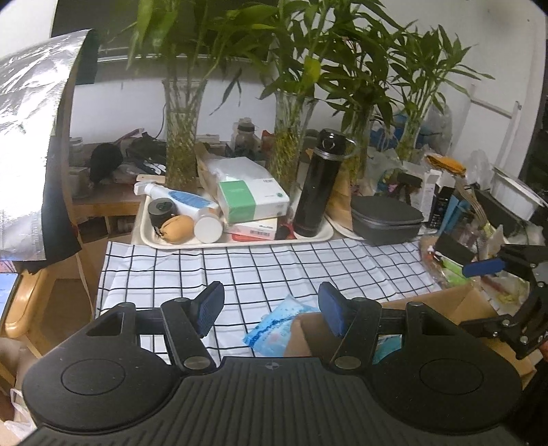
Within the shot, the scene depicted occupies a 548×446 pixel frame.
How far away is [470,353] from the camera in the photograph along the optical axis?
0.048 m

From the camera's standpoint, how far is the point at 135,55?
12.18 inches

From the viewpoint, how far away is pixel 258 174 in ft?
1.944

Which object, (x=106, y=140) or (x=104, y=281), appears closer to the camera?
(x=104, y=281)

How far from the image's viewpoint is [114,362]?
0.051 m

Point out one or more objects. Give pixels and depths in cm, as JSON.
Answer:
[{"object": "blue soft pack", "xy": [277, 329], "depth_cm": 34.1}, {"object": "checked cloth", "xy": [260, 271], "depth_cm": 45.8}, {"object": "cardboard box", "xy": [456, 305], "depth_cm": 26.3}]

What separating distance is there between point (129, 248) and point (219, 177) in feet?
0.850

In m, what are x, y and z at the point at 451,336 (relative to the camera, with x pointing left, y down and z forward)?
(-0.056, 0.033, 0.059)

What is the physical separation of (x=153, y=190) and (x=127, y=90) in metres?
0.636

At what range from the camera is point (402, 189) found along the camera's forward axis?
0.726m

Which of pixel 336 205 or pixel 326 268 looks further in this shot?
pixel 336 205

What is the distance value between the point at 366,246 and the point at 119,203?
0.733 m

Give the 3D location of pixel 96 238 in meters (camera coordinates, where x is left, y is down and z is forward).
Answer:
(0.620, 0.035, 0.745)

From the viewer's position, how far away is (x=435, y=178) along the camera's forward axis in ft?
2.169

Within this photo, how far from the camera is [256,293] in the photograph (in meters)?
0.413

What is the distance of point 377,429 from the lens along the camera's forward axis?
3.5 centimetres

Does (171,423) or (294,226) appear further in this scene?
(294,226)

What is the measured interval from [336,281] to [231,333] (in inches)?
9.01
